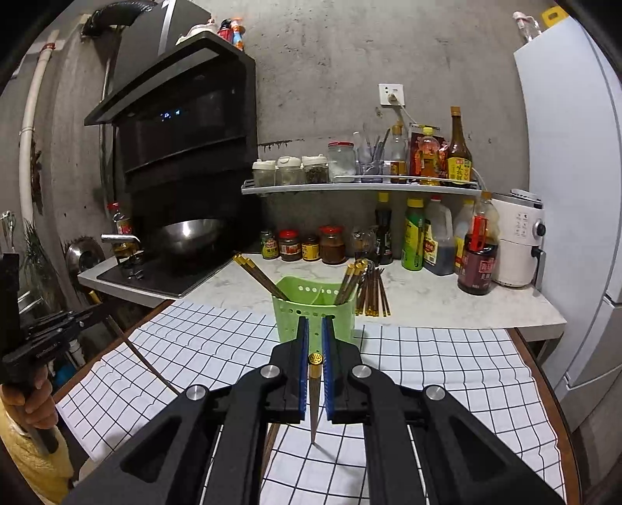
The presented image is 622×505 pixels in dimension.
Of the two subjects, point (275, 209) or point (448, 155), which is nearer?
point (448, 155)

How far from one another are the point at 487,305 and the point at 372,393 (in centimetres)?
65.9

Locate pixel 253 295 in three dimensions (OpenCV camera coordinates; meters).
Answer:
(-0.176, 0.088, 0.680)

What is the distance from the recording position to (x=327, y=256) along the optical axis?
866mm

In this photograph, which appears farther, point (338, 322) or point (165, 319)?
point (165, 319)

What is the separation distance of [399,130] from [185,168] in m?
0.897

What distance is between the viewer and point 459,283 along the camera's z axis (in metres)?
0.637

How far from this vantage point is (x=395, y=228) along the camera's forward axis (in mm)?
815

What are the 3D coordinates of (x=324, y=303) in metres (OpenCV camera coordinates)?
(0.020, 0.073, 0.457)

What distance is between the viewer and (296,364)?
8.5 centimetres

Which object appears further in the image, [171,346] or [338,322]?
[171,346]

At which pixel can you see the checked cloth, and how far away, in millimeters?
(447, 373), 347 millimeters

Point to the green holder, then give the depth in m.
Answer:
[296,307], 0.388 m

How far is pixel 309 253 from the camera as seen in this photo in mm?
898

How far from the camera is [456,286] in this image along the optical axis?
2.135 ft

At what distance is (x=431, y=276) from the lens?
0.730 meters

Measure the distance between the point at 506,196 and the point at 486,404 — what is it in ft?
1.936

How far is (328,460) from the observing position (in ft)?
0.768

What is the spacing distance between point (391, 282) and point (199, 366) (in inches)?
22.63
